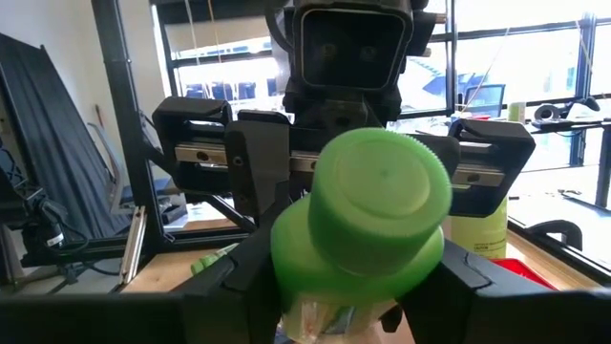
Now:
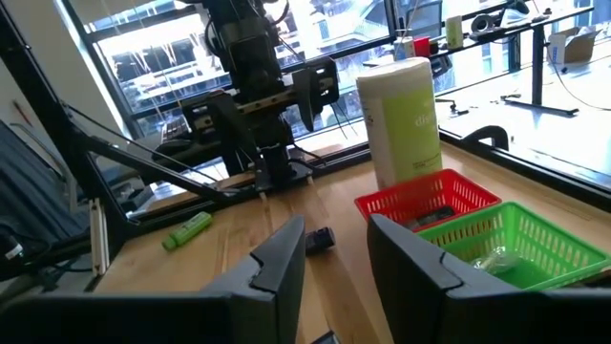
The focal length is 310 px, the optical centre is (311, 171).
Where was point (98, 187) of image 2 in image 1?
[148, 196]
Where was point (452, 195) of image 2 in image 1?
hidden
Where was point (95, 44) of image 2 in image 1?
[176, 69]
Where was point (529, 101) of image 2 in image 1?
[592, 201]
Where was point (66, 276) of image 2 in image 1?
[87, 273]
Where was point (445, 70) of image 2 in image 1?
hidden
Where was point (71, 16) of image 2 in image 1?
[163, 44]
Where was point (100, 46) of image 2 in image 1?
[179, 72]
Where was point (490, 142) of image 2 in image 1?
[560, 238]
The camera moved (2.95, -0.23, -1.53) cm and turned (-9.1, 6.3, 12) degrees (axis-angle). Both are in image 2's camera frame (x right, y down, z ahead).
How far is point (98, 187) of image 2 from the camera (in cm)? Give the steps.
In image 1: (148, 196)
Lens distortion: small
Corrected for the turn = (148, 196) rotated by (9.1, -6.3, -12) degrees = (108, 186)
Shift in x = 108 - 98 = 10 px
Pixels from centre = 108 - 311 = -203 px
Depth = (focal length × move right - pixels from centre × move ahead) / shift = (310 × 2.95 - (-203) × (-1.53)) / 10 = (914.5 - 310.59) / 10 = 603.91 / 10 = 60.4 cm
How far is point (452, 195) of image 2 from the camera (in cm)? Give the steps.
In image 1: hidden, so can't triangulate
Estimated depth ≈ 44.7 cm
